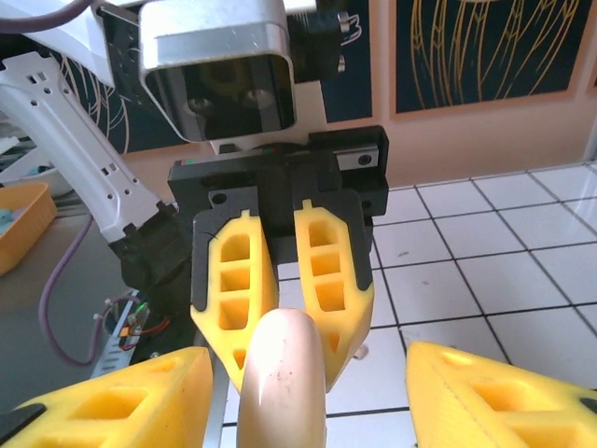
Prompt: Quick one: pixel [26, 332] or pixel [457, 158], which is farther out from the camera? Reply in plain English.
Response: Between pixel [457, 158] and pixel [26, 332], the object deeper in the scene is pixel [457, 158].

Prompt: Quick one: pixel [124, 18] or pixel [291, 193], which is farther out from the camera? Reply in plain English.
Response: Between pixel [291, 193] and pixel [124, 18], the object deeper in the scene is pixel [124, 18].

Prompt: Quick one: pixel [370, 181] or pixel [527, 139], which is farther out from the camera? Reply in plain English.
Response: Between pixel [527, 139] and pixel [370, 181], the object deeper in the scene is pixel [527, 139].

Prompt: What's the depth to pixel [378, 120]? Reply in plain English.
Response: From the lens, pixel [378, 120] is about 27.0in away.

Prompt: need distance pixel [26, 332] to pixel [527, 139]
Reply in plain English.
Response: The distance from pixel [26, 332] to pixel [527, 139] is 35.8in.

